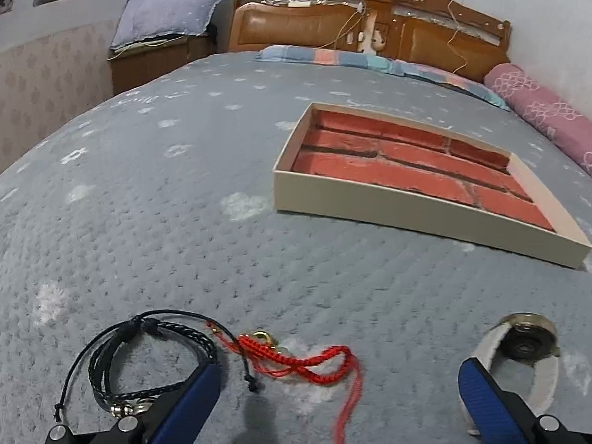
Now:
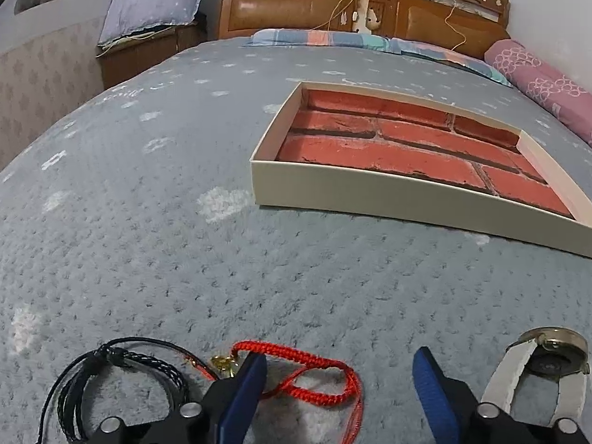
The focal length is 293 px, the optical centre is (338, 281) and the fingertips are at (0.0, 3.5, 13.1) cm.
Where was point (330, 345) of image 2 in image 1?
[338, 323]
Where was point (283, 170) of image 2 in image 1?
[300, 180]
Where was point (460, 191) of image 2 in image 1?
[450, 205]
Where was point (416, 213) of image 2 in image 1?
[411, 223]
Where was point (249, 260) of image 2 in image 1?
[269, 254]
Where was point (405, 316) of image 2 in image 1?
[400, 304]
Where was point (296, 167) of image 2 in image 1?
[311, 178]
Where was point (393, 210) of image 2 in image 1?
[392, 220]
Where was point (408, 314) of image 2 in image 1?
[402, 303]
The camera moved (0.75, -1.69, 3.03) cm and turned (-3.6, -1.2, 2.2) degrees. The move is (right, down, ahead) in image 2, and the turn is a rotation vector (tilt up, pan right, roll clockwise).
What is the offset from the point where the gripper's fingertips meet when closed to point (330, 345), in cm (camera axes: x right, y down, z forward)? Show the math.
Match in image 1: (338, 323)
Lens distortion: small
With the camera's turn undone = (338, 323) rotated by (3.6, 1.2, -2.2) degrees = (345, 304)
Shift in y = 304 - 345 = -41 px
Pixels from centre = 304 - 281 = 23 px
Depth = (focal length · move down - pixels from centre · move ahead) / shift = (293 · (-1.69) - 23 · 3.03) / (-41) = (-495.17 - 69.69) / (-41) = -564.86 / (-41) = 13.8 cm
Right of the camera = (x - centre x) · depth / focal length = (330 - 338) · 13.8 / 293 = -0.4 cm
Down from the camera = (y - centre y) · depth / focal length = (345 - 281) · 13.8 / 293 = 3.0 cm
From the fingertips = (right, down, depth) - fingertips = (-0.4, 3.0, 13.8) - (0.0, 3.5, 13.1) = (-0.4, -0.5, 0.7) cm
If I closed now, would that point be between the fingertips? maybe
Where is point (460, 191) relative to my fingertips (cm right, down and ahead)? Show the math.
Match in image 1: (450, 205)
Lens distortion: too large to triangulate
Depth by eye ≈ 17.4 cm
Right of the camera ≈ 8.0 cm
Down from the camera ≈ -5.9 cm
From the fingertips = (right, down, depth) - fingertips = (8.0, -5.9, 17.4) - (0.0, 3.5, 13.1) = (8.0, -9.4, 4.3) cm
If I closed now, would that point be between the fingertips? no
